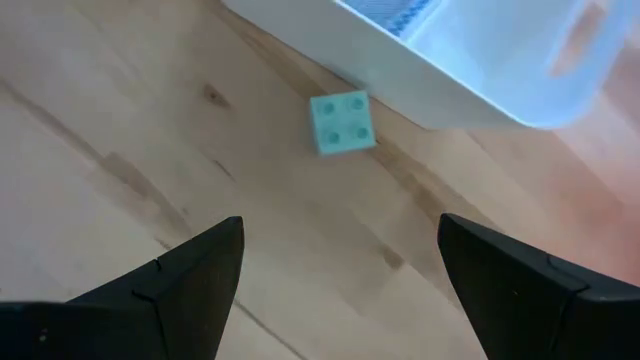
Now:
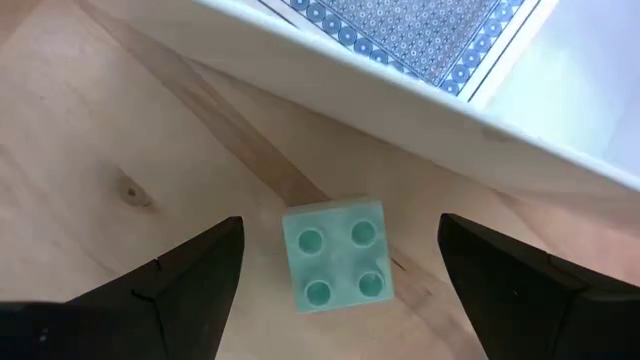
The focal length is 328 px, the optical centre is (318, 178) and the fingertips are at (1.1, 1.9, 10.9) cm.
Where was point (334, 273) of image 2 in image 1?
[341, 128]
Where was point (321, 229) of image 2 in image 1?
[333, 103]
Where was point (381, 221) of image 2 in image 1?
[366, 99]
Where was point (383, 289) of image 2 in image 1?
[368, 135]
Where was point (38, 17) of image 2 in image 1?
out of view
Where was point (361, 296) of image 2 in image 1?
[357, 138]
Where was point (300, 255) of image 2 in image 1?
[322, 116]
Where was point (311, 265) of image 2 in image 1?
[328, 124]
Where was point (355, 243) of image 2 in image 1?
[352, 109]
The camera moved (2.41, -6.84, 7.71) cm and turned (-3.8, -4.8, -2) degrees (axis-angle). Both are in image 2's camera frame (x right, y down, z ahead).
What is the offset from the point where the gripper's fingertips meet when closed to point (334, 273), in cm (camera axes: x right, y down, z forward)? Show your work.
In image 1: (341, 128)
Lens distortion: small
Without the rotation = (341, 128) rotated by (3.8, 4.8, 2) degrees = (371, 106)
Shift in y = 106 - 273 = -167 px
Pixels from centre = 106 - 178 = -72 px
Depth = (focal length · move down - pixels from centre · move ahead) / shift = (328 · (-6.84) - (-72) · 7.71) / (-167) = (-2243.52 - (-555.12)) / (-167) = -1688.4 / (-167) = 10.1 cm
Right of the camera = (x - centre x) · depth / focal length = (334 - 318) · 10.1 / 328 = 0.5 cm
Down from the camera = (y - centre y) · depth / focal length = (273 - 178) · 10.1 / 328 = 2.9 cm
From the fingertips = (right, down, depth) - fingertips = (0.5, 2.9, 10.1) - (1.1, 1.9, 10.9) = (-0.6, 1.0, -0.8) cm
Between the fingers? yes
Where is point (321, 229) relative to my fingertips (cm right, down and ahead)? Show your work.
In image 1: (333, 103)
Lens distortion: small
Without the rotation = (333, 103) rotated by (3.8, 4.8, 2) degrees = (364, 80)
Shift in y = 80 - 229 = -149 px
Pixels from centre = 80 - 178 = -98 px
Depth = (focal length · move down - pixels from centre · move ahead) / shift = (328 · (-6.84) - (-98) · 7.71) / (-149) = (-2243.52 - (-755.58)) / (-149) = -1487.94 / (-149) = 10.0 cm
Right of the camera = (x - centre x) · depth / focal length = (321 - 318) · 10.0 / 328 = 0.1 cm
Down from the camera = (y - centre y) · depth / focal length = (229 - 178) · 10.0 / 328 = 1.6 cm
From the fingertips = (right, down, depth) - fingertips = (0.1, 1.6, 10.0) - (1.1, 1.9, 10.9) = (-1.0, -0.3, -0.9) cm
Between the fingers? yes
